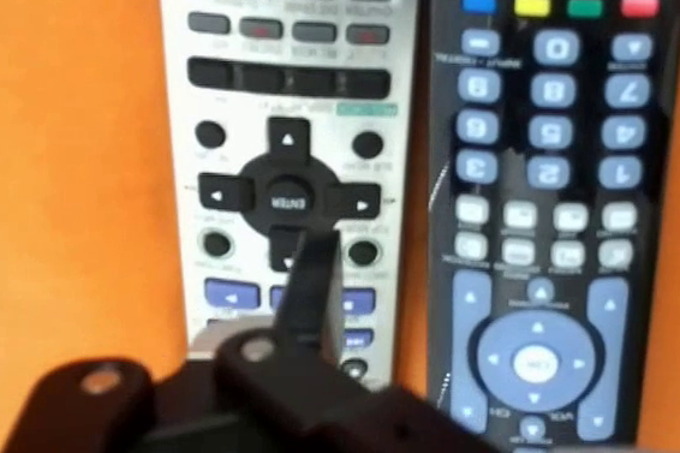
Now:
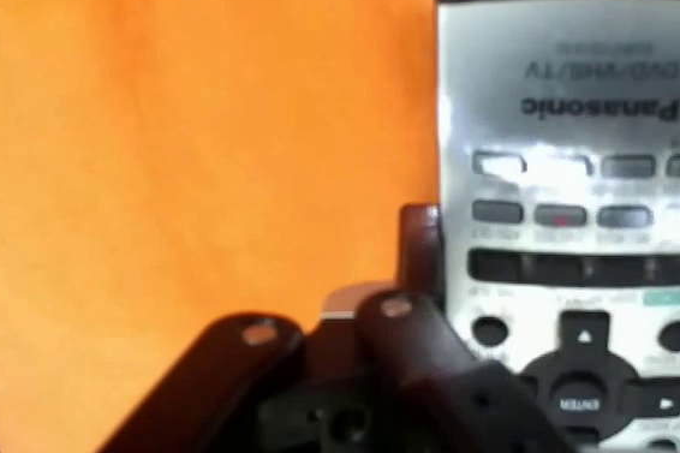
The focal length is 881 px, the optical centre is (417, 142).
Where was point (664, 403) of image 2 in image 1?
moved
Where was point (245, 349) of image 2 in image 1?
on the gripper
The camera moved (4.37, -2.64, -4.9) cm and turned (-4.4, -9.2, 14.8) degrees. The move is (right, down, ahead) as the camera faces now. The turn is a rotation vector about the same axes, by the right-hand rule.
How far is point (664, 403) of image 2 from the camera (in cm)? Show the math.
Same point in image 1: it moved, so can't triangulate
Depth ≈ 15.6 cm
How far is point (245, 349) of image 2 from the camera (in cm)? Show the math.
Same point in image 1: it moves with the camera, so can't triangulate
Depth ≈ 11.3 cm
